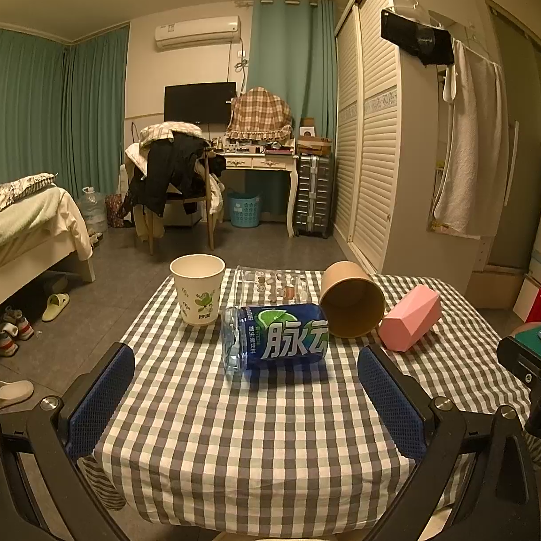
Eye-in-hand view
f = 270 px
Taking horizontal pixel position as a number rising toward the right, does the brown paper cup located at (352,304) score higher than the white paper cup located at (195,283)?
yes
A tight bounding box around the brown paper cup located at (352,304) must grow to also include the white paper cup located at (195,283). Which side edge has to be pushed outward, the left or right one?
left
